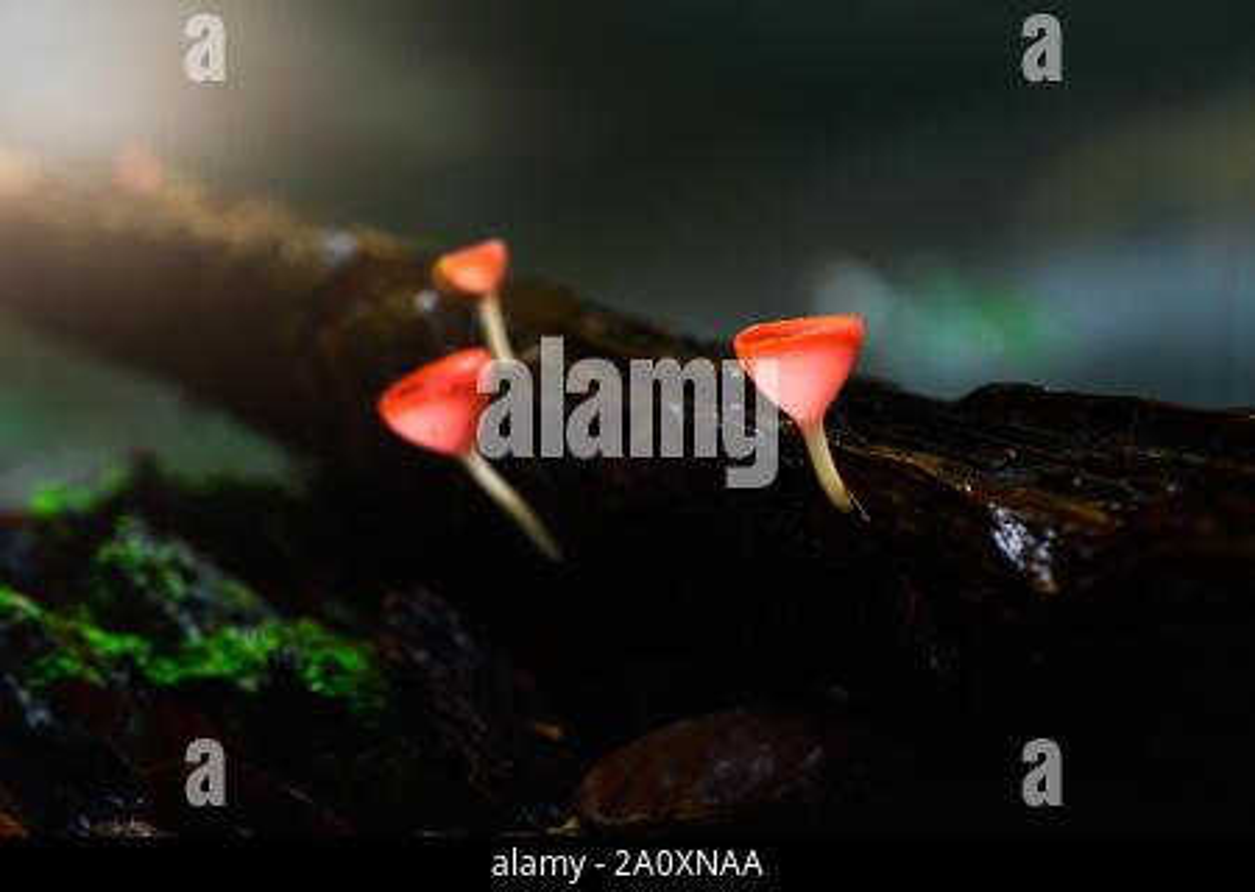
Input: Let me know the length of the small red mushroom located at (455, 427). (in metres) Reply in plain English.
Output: Looks like 0.042 m.
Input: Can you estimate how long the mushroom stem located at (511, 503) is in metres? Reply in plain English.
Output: Approximately 0.030 m.
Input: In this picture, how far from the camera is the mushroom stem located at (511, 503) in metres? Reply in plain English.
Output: Maybe 0.186 m.
